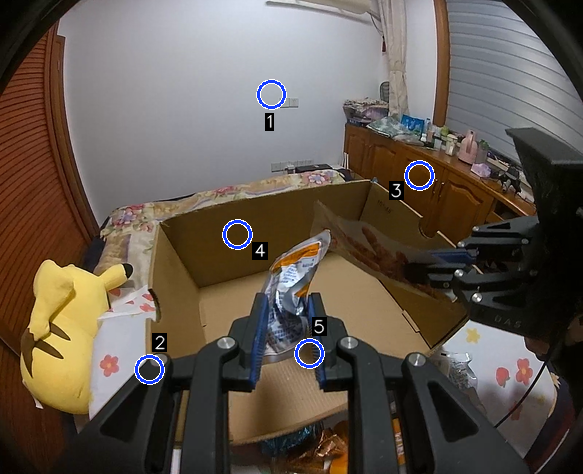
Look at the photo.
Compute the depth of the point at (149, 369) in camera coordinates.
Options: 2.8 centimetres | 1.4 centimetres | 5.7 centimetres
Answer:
5.7 centimetres
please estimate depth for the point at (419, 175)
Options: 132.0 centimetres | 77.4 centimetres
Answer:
132.0 centimetres
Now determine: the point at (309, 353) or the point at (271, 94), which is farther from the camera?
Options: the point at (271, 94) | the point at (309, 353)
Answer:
the point at (271, 94)
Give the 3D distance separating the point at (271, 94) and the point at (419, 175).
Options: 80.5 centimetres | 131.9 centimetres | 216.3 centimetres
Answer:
131.9 centimetres
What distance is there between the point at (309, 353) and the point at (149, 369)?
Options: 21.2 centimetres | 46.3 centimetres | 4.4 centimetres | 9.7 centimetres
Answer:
21.2 centimetres
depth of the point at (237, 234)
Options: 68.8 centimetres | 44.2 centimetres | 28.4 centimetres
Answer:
28.4 centimetres
